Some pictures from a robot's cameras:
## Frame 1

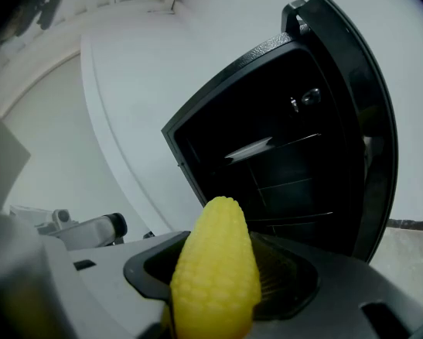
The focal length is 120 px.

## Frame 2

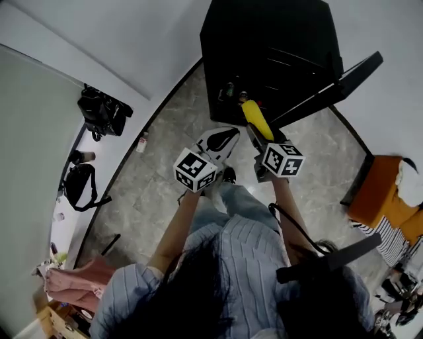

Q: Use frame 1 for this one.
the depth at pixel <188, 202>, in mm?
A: 716 mm.
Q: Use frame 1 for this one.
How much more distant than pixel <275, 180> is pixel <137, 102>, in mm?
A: 123 mm.
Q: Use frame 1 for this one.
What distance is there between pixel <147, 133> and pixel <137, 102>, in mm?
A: 218 mm.
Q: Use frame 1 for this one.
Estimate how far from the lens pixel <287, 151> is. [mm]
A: 420 mm.
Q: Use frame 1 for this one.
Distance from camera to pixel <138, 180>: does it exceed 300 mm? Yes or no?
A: Yes.
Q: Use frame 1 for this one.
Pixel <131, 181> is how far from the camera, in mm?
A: 597 mm.
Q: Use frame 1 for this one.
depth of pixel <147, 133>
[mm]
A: 641 mm.
